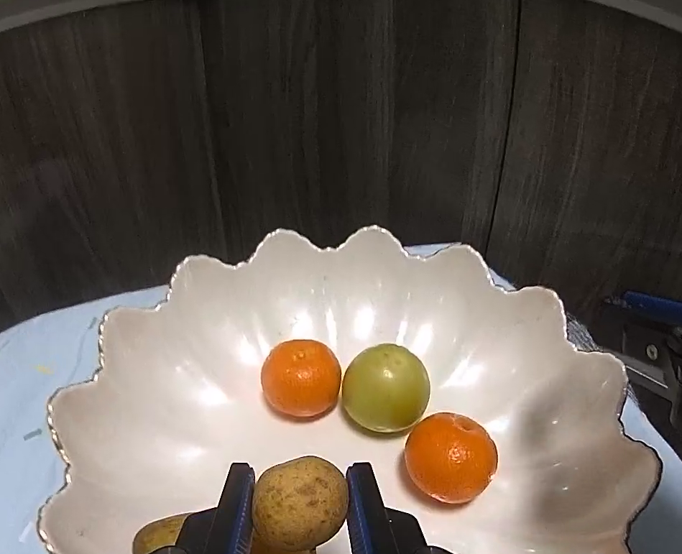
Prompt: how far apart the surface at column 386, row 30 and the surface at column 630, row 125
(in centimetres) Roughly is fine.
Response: 23 centimetres.

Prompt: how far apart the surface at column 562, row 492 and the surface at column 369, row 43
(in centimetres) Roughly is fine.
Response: 41 centimetres.

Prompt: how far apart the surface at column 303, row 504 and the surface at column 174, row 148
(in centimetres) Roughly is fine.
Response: 53 centimetres.

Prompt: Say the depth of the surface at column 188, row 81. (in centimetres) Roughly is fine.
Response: 51 centimetres.

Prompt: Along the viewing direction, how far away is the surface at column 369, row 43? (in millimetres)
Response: 397 millimetres.

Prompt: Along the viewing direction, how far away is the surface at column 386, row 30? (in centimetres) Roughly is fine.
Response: 38 centimetres.

